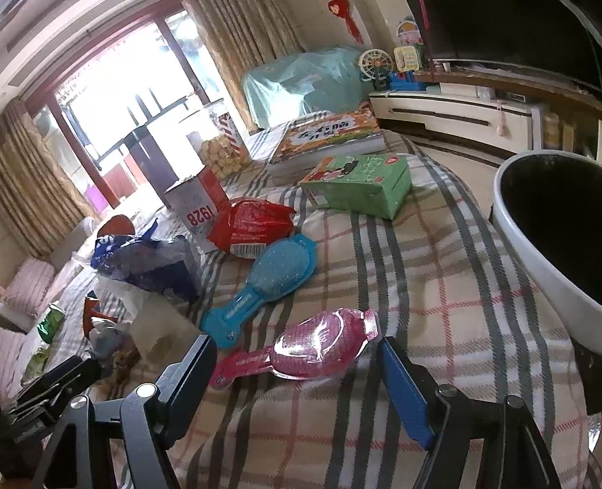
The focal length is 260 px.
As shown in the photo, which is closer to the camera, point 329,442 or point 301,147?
point 329,442

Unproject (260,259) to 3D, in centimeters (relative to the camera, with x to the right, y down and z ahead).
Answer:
(-3.2, 1.2, 20.2)

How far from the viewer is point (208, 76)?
6.864 feet

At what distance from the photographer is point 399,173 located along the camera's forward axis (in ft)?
0.611

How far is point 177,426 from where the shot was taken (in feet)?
0.193

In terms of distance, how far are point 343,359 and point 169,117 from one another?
4186mm

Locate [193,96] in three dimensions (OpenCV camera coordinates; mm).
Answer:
(-1585, -2277, 3196)

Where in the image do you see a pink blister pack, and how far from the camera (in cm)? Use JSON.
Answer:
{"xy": [318, 347], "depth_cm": 12.0}

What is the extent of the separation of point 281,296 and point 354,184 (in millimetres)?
100

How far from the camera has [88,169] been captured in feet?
6.077

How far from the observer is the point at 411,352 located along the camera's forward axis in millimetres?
116

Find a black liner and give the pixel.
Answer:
[561,233]

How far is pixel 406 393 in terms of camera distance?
7.4 centimetres

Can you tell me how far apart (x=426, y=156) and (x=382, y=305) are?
219 millimetres

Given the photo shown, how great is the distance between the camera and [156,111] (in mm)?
3068

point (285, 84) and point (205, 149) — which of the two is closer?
point (205, 149)

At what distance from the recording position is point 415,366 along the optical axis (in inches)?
3.24

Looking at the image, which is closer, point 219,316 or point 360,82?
point 219,316

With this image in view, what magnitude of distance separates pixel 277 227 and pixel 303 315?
87mm
